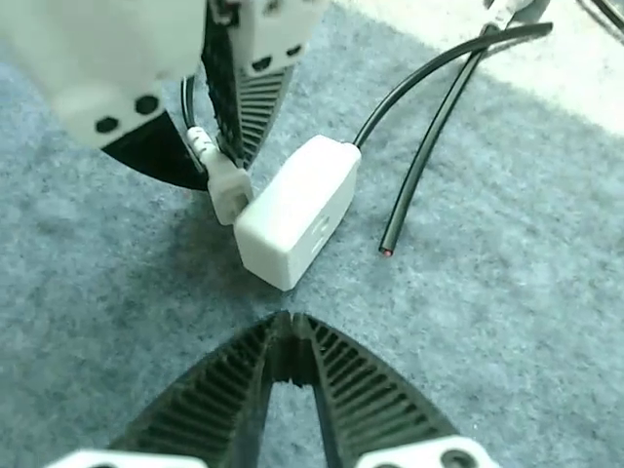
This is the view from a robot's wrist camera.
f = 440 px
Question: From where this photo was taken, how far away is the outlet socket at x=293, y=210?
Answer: Approximately 134 mm.

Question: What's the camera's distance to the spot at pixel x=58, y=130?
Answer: Approximately 189 mm.

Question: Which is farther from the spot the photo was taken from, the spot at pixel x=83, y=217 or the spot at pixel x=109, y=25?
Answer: The spot at pixel x=83, y=217.

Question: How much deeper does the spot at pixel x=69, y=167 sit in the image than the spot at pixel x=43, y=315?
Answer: Approximately 24 mm.

